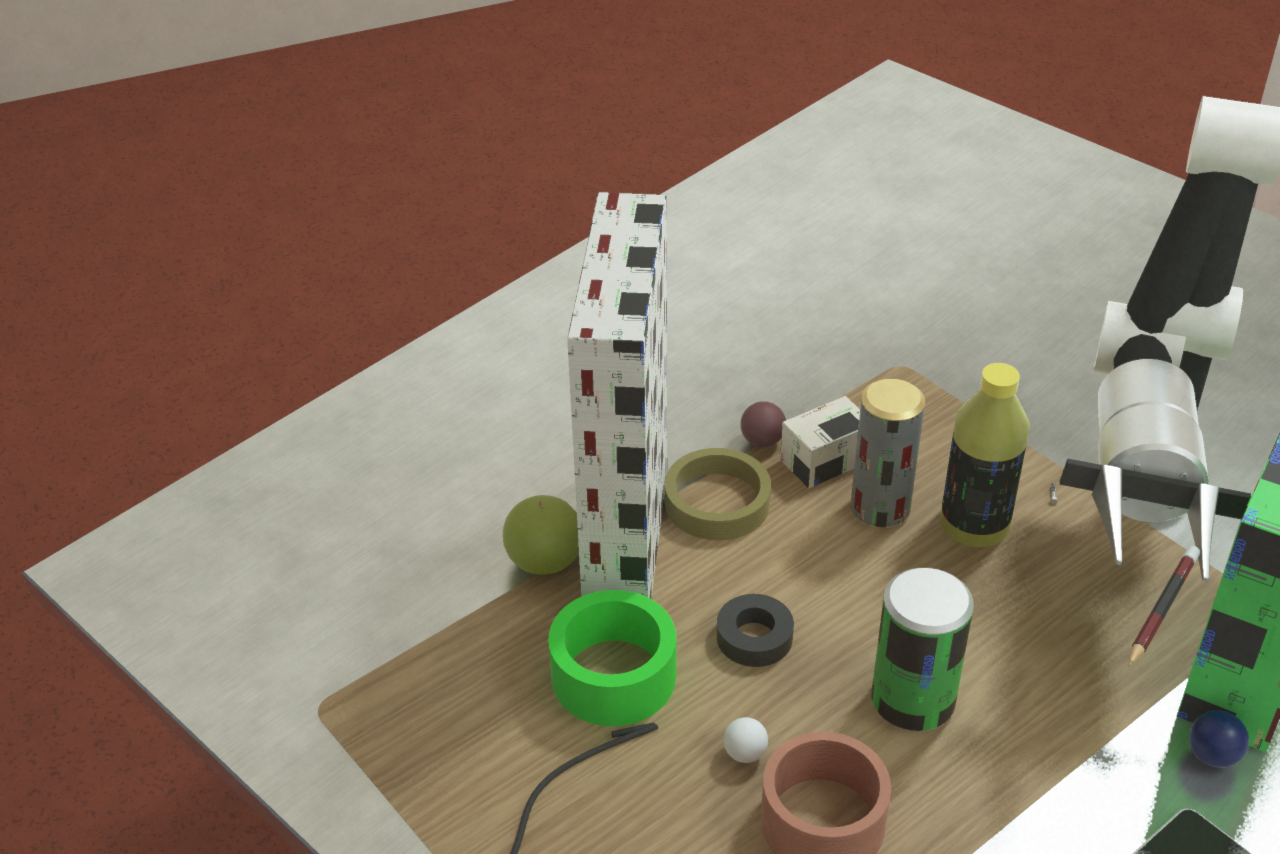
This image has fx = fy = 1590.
Question: Say how far the can seen at column 921, row 648 is from the box seen at column 620, row 392. Roughly is fine.
Answer: 0.3 m

Question: Camera-to-box seen at column 620, row 392 range? Roughly is fine.
Answer: 1.2 m

Question: Please compute the straight-line distance between the spot at column 781, row 656 and the spot at column 546, row 364. Roughly is fine.
Answer: 0.4 m

Question: How far does the bottle seen at column 985, row 461 lie from the point of view of this shot? Roughly is fine.
Answer: 1.3 m

